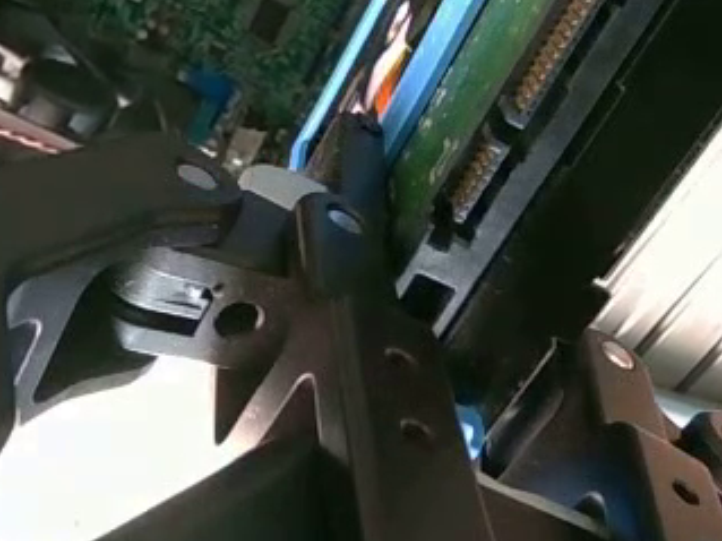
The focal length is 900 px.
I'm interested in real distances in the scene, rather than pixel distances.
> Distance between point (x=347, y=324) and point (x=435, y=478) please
2.1cm
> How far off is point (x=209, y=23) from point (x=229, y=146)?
5.7cm
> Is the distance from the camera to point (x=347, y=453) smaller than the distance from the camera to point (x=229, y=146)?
yes
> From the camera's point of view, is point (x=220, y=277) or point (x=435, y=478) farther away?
point (x=220, y=277)
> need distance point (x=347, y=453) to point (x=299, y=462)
0.7cm
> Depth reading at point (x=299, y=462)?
8.4cm
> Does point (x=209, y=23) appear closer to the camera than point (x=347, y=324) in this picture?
no
